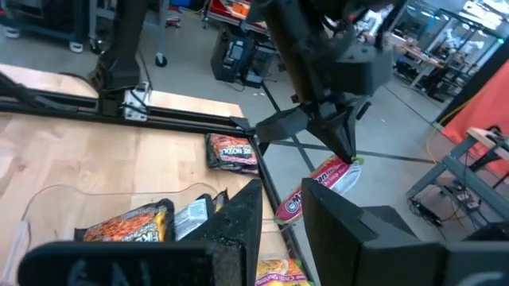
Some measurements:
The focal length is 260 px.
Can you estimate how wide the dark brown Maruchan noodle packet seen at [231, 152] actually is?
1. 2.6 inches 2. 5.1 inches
2. 5.1 inches

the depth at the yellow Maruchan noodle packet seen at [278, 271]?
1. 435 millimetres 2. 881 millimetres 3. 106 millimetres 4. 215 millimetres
1. 435 millimetres

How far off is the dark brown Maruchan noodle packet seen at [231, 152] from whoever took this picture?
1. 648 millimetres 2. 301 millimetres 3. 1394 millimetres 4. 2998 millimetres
1. 648 millimetres

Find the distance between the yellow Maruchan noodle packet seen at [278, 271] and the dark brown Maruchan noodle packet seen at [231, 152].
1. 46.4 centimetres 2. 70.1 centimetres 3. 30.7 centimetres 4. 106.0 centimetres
3. 30.7 centimetres

